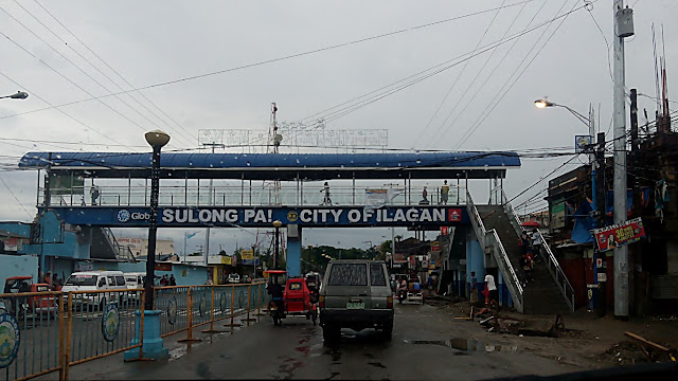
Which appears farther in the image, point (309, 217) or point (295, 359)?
point (309, 217)

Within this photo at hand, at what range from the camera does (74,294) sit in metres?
10.0

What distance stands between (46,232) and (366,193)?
60.7 feet

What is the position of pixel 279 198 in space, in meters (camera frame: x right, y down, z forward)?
(-3.63, 0.48, 36.53)

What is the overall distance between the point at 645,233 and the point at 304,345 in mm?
12118

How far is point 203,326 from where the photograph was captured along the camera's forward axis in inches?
747

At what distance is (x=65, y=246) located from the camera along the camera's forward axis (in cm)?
3578

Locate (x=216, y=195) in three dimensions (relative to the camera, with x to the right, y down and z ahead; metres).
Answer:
(-7.44, 0.29, 36.62)

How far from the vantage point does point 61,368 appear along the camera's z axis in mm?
9453

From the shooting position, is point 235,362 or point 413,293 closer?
point 235,362

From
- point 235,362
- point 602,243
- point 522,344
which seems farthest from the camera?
point 602,243

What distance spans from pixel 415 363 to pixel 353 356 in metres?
1.51

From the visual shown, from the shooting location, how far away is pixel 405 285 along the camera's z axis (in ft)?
119

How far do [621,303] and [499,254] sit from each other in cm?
718

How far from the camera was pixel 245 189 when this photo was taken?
36.6 m

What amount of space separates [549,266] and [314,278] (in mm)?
9741

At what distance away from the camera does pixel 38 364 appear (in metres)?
9.33

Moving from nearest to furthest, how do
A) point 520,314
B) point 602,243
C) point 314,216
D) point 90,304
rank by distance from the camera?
point 90,304 < point 602,243 < point 520,314 < point 314,216

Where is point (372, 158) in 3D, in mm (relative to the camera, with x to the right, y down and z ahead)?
(2033, -1969, 36688)

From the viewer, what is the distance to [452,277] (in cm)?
4509

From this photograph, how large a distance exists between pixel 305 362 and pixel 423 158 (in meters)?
26.4

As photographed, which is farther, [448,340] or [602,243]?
[602,243]

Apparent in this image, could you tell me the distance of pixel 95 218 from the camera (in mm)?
36688
